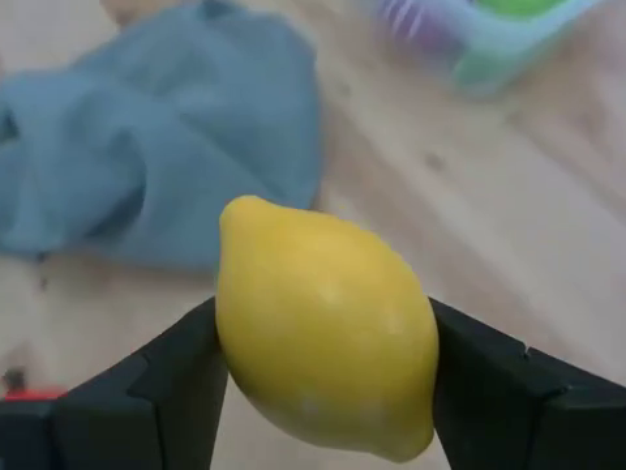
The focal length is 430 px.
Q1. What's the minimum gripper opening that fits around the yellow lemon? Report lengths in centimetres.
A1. 4.3 centimeters

